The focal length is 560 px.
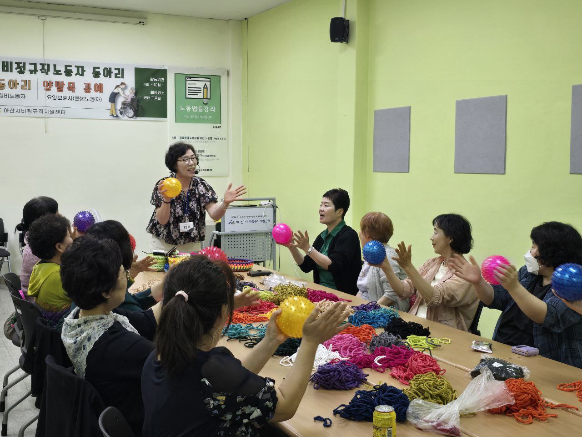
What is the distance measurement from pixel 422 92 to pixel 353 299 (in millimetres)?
2289

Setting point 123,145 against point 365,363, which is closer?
point 365,363

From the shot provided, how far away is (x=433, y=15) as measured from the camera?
4789mm

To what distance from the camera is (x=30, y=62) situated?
6691mm

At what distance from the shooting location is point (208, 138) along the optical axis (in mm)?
7602

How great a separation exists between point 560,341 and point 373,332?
0.85 m

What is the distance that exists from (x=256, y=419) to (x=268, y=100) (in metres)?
5.97

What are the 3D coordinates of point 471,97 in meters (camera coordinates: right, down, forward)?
(1.44, -0.96, 4.48)

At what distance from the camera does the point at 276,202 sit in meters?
7.13

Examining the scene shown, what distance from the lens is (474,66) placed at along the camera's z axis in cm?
445

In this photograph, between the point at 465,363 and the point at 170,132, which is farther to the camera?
the point at 170,132

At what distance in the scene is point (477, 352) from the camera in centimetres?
258

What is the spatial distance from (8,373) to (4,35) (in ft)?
15.0

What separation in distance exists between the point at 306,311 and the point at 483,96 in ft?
10.1

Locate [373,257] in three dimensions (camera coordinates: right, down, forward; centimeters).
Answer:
(48, 23, 325)

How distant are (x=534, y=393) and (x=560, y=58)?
8.77 feet

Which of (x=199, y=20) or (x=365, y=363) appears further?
(x=199, y=20)

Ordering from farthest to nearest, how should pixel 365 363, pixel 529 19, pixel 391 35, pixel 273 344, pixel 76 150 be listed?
pixel 76 150 → pixel 391 35 → pixel 529 19 → pixel 365 363 → pixel 273 344

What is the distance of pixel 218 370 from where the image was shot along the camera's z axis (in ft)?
4.99

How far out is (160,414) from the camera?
1.52 meters

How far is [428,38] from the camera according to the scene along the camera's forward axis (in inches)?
191

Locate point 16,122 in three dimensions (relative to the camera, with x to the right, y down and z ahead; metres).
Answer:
(-3.28, -1.15, 6.71)

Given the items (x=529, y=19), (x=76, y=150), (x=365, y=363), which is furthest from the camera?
(x=76, y=150)
